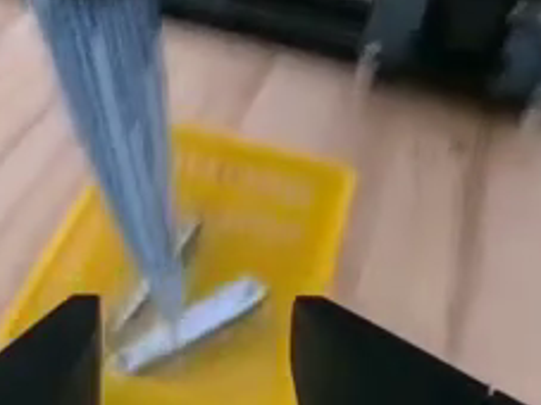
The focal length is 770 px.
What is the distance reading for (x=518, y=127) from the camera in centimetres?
51.8

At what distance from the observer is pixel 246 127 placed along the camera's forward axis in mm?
481

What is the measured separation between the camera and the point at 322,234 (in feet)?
1.194

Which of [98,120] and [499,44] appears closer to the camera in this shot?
[98,120]

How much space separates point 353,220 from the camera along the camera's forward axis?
43.4 cm

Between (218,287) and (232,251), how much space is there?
25 millimetres

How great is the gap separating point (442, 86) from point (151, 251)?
0.419 m

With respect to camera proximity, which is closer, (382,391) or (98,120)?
(382,391)

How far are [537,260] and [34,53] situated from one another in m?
0.333

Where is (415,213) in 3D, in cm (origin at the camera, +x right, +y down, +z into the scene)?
(7.7, 0.6, 44.6)

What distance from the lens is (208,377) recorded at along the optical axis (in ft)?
1.118

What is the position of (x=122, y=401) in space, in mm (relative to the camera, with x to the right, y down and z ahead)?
(-56, 74, 284)

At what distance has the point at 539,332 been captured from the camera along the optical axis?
1.297ft

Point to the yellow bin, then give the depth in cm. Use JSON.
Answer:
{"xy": [210, 296], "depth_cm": 36.5}

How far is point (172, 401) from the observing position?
0.269m

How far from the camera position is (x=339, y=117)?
500 millimetres

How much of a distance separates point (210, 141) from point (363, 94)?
0.172m

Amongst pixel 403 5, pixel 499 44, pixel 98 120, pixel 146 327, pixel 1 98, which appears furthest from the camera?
pixel 403 5
